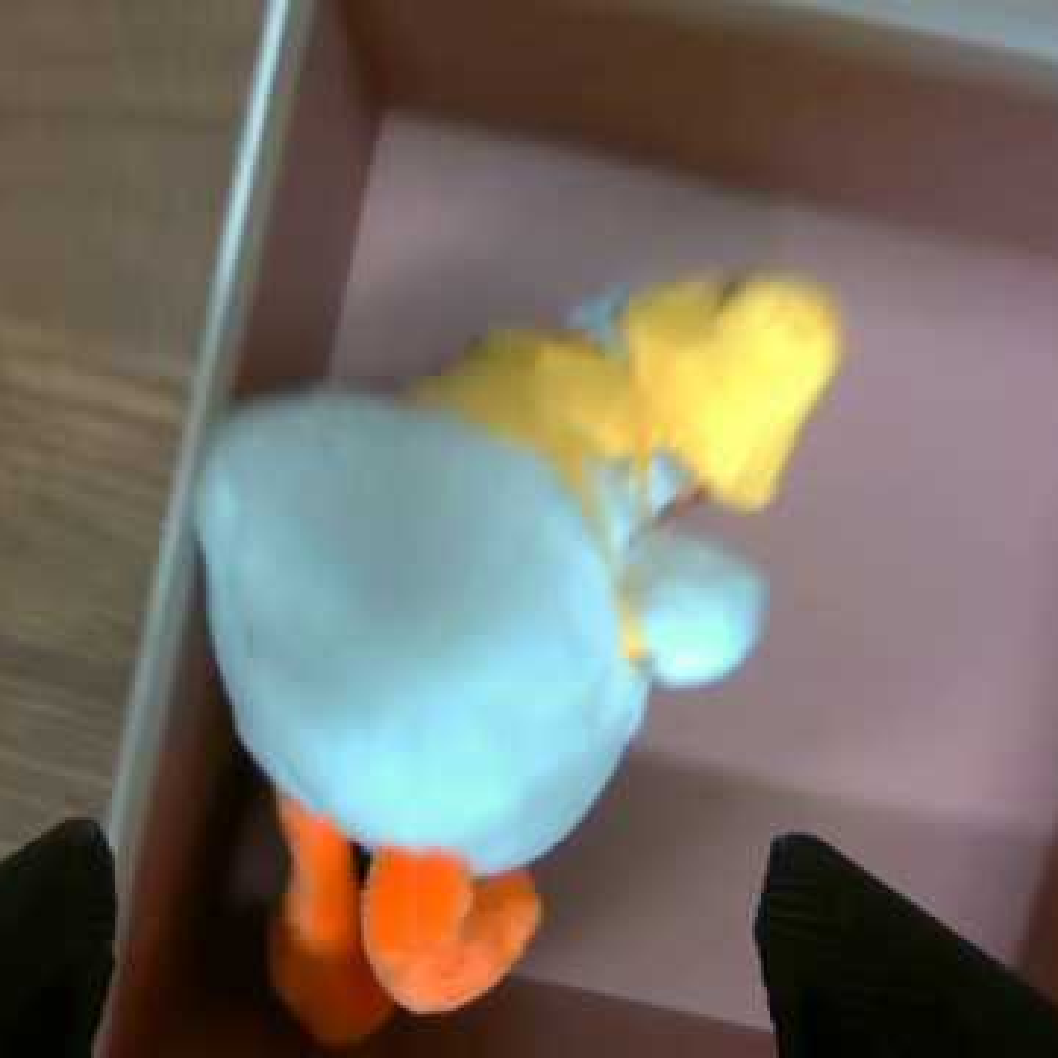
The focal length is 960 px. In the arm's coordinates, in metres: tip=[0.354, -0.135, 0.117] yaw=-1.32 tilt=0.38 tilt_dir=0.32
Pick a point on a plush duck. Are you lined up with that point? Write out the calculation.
Plush duck: pixel (462, 598)
Going straight down, the gripper lands at: (443, 757)
Error right in the image ~ 0.003 m
Error up in the image ~ 0.022 m
Image right, in the arm's axes = (cos(yaw), sin(yaw)) = (cos(-1.32), sin(-1.32)) = (0.248, -0.969)
Image up, in the arm's axes = (-sin(yaw), cos(yaw)) = (0.969, 0.248)
Move = error right * image right + error up * image up = 0.003 * (0.248, -0.969) + 0.022 * (0.969, 0.248) = (0.022, 0.003) m
New position = tip + move = (0.354, -0.135) + (0.022, 0.003) = (0.376, -0.132) m
Length of the move = sqrt(0.022**2 + 0.003**2) = 0.022 m
Lined up (within 0.02 m)? 0.022 >= 0.02, so no
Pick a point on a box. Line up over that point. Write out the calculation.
Box: pixel (1050, 700)
Going straight down, the gripper lands at: (443, 757)
Error right in the image ~ 0.136 m
Error up in the image ~ -0.012 m, after correcting for the viewing angle (in raw pixels, the point is above the landing spot)
Image right, in the arm's axes = (cos(yaw), sin(yaw)) = (cos(-1.32), sin(-1.32)) = (0.248, -0.969)
Image up, in the arm's axes = (-sin(yaw), cos(yaw)) = (0.969, 0.248)
Move = error right * image right + error up * image up = 0.136 * (0.248, -0.969) + (-0.012) * (0.969, 0.248) = (0.022, -0.135) m
New position = tip + move = (0.354, -0.135) + (0.022, -0.135) = (0.376, -0.270) m
Length of the move = sqrt(0.022**2 + (-0.135)**2) = 0.137 m
Lined up already (within 0.02 m)? 0.137 >= 0.02, so no
